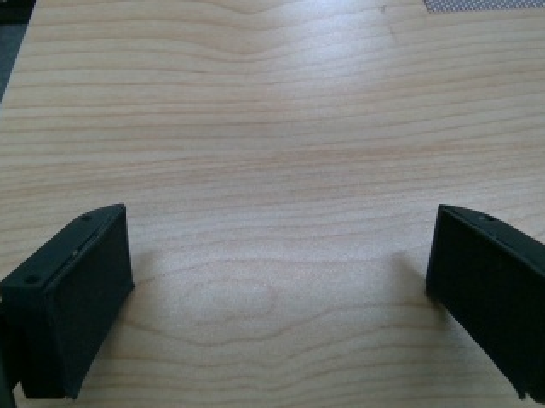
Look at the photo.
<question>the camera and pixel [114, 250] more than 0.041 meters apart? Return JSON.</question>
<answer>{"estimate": true}</answer>
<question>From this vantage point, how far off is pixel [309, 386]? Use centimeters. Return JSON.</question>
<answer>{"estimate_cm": 9.0}</answer>
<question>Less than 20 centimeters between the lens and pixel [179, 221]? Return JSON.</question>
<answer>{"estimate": true}</answer>
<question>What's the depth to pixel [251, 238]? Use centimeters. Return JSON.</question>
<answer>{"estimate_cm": 10.7}</answer>
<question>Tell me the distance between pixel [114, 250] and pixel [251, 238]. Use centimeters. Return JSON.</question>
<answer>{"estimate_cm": 4.0}</answer>
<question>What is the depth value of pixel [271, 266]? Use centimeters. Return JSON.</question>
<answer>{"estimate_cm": 10.4}</answer>
